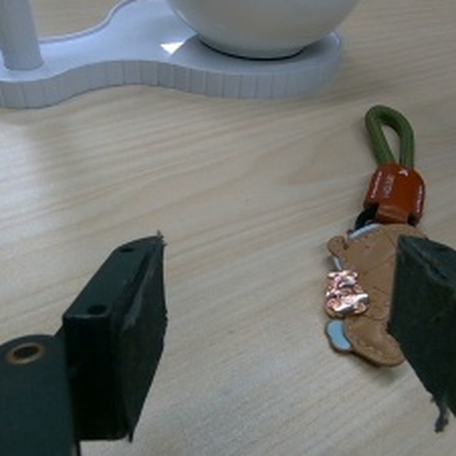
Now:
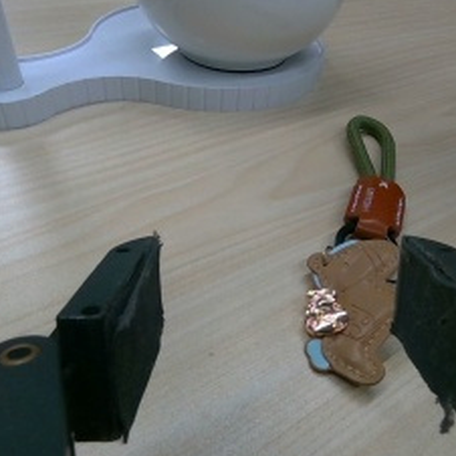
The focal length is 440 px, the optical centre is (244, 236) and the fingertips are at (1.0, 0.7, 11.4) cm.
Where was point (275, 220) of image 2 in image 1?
[295, 204]
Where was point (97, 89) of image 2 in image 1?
[116, 72]
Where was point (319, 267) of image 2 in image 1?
[340, 250]
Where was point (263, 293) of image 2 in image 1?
[283, 274]
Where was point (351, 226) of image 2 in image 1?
[371, 212]
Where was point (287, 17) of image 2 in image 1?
[309, 4]
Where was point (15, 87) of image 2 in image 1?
[35, 67]
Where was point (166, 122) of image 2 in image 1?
[184, 106]
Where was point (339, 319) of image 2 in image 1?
[361, 301]
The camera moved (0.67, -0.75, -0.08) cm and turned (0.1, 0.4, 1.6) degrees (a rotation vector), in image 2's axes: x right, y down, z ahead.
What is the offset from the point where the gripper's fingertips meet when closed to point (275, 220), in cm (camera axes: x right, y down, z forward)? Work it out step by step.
In image 1: (295, 204)
Lens distortion: small
With the camera's turn undone = (295, 204) rotated by (-0.1, -0.4, -1.6) degrees = (291, 203)
Disparity in y = 203 − 220 = -17 px
Pixels from centre = 203 − 236 = -33 px
Depth = (focal length × move down − pixels from centre × move ahead) / disparity = (440 × (-0.75) − (-33) × (-0.08)) / (-17) = (-330 − 2.64) / (-17) = -332.64 / (-17) = 19.6 cm
Right of the camera = (x − centre x) × depth / focal length = (275 − 244) × 19.6 / 440 = 1.4 cm
Down from the camera = (y − centre y) × depth / focal length = (220 − 236) × 19.6 / 440 = -0.7 cm
Offset = (right, down, depth) − fingertips = (1.4, -0.7, 19.6) − (1.0, 0.7, 11.4) = (0.4, -1.4, 8.2) cm
Between the fingers? no
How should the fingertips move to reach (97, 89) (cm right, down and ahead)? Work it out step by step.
In image 1: (116, 72)
Lens distortion: small
With the camera's turn undone = (116, 72) rotated by (-0.1, -0.4, -1.6) degrees = (108, 76)
Disparity in y = 76 − 89 = -13 px
Pixels from centre = 76 − 236 = -160 px
Depth = (focal length × move down − pixels from centre × move ahead) / disparity = (440 × (-0.75) − (-160) × (-0.08)) / (-13) = (-330 − 12.8) / (-13) = -342.8 / (-13) = 26.4 cm
Right of the camera = (x − centre x) × depth / focal length = (97 − 244) × 26.4 / 440 = -8.8 cm
Down from the camera = (y − centre y) × depth / focal length = (89 − 236) × 26.4 / 440 = -8.8 cm
Offset = (right, down, depth) − fingertips = (-8.8, -8.8, 26.4) − (1.0, 0.7, 11.4) = (-9.8, -9.5, 15.0) cm
Between the fingers? no
